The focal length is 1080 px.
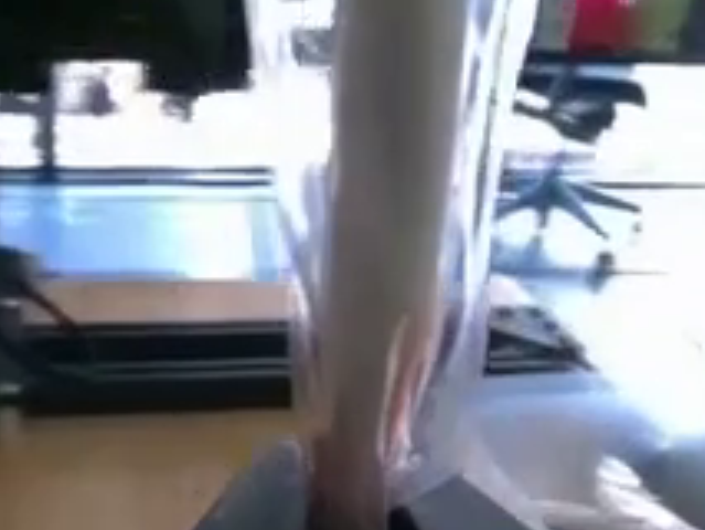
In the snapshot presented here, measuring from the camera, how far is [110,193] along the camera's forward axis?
11.902 feet

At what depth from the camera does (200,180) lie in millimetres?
3761

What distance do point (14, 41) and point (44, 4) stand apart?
0.035ft

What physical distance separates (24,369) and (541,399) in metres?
0.26

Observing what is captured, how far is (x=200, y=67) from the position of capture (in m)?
0.23

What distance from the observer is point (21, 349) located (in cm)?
55.0

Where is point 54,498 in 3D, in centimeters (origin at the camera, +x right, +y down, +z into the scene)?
(-13.5, 10.5, 47.2)

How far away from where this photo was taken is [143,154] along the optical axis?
372.4 centimetres

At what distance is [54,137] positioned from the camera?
3.65 meters

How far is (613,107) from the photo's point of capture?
11.817 feet

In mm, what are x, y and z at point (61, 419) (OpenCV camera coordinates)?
(-151, 79, 540)

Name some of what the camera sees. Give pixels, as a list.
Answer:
- white-handled wrapped toothbrush (408, 94)

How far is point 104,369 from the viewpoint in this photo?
55.8cm

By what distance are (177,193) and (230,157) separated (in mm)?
241
